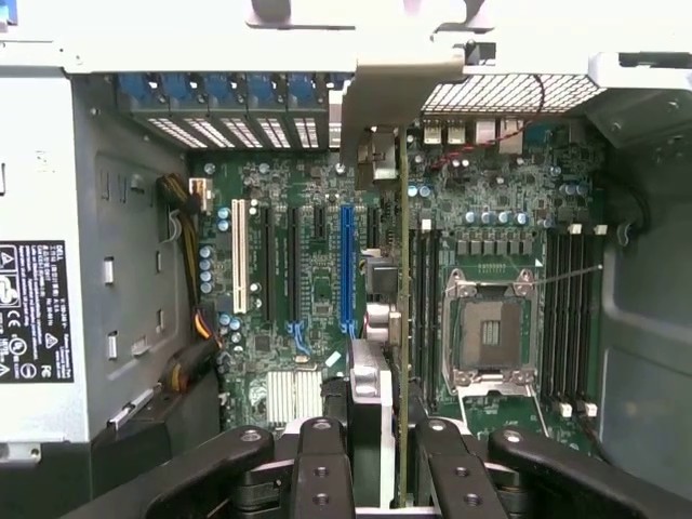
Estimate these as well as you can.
[request] Tell me which of point (120,77) and point (433,121) sits nearer to the lens. Reply in plain English.
[reply] point (120,77)
[request] Could you check if the motherboard at (270,177) is closer to the camera than 800 mm? Yes or no?
[reply] yes
[request] So how far is point (440,469) from the motherboard at (270,177)? Reply in plain English.
[reply] About 278 mm.
